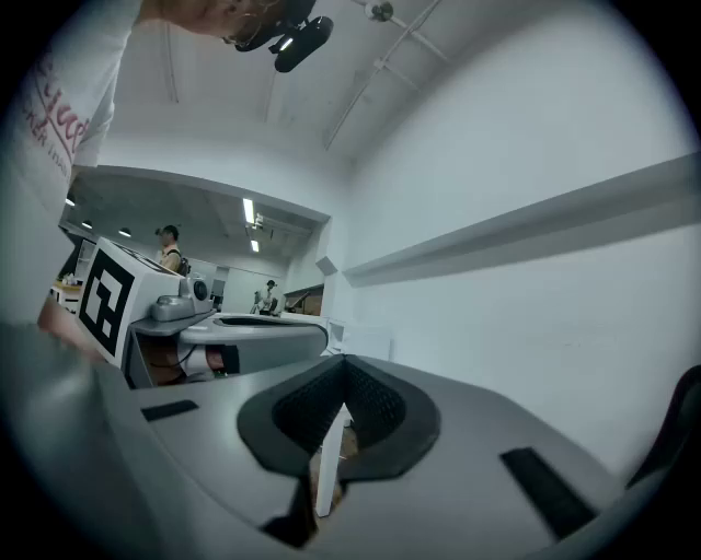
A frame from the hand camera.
Prompt: The point at (272,235) and the point at (260,162): which one is nearer to the camera? Answer in a sentence.
Response: Comparing the point at (272,235) and the point at (260,162), the smaller distance from the camera belongs to the point at (260,162).

Prompt: quick q: the point at (399,135) farther from cam than the point at (268,153)? (yes/no)
Response: No

Prompt: What depth does the camera see the point at (466,172) at? In metres, please. Answer in a sentence.
Response: Measured from the camera, the point at (466,172) is 0.64 m away.

Prompt: Figure out whether the point at (329,398) or the point at (377,254) is nearer the camera. Answer in a sentence.
Response: Of the point at (329,398) and the point at (377,254), the one nearer the lens is the point at (329,398).

Prompt: how far the point at (377,254) from the point at (268,153)
In metres, please. Reply in plain English.
Response: Straight-line distance, the point at (377,254) to the point at (268,153): 1.81 m.

Prompt: Let me check the distance from the point at (329,398) to the point at (260,162). In metres, please. Answer in a sentence.
Response: Going straight from the point at (329,398) to the point at (260,162) covers 2.26 m.

